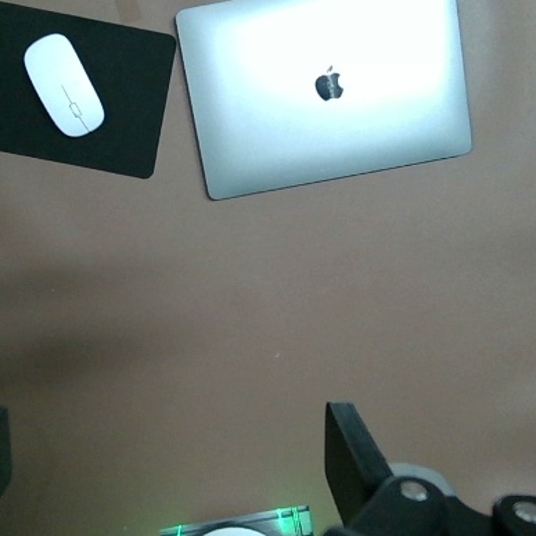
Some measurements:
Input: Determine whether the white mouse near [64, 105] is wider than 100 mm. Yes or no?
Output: No
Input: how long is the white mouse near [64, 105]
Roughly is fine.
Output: Around 111 mm
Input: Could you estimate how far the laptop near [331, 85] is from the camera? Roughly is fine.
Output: Around 593 mm
